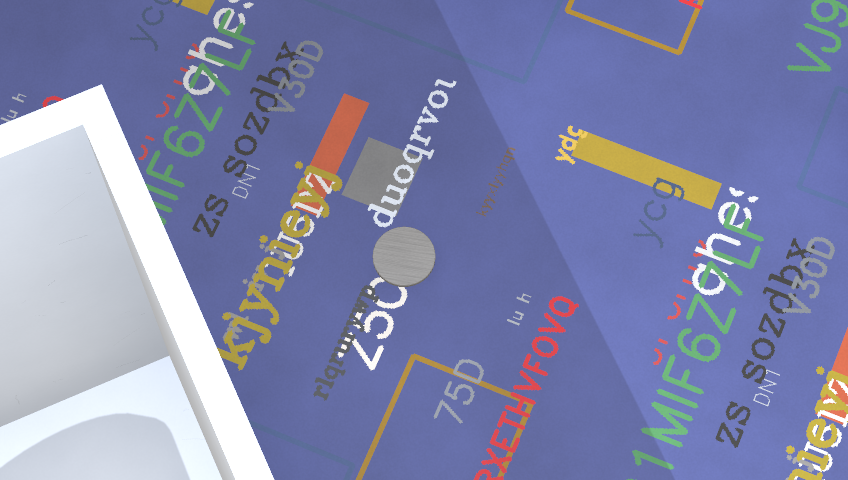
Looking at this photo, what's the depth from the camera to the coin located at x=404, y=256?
Its depth is about 83.9 cm.
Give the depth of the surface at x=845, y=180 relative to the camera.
About 85.1 cm.
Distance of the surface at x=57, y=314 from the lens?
I'd say 74.1 cm.
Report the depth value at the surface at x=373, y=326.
Roughly 83.2 cm from the viewpoint.
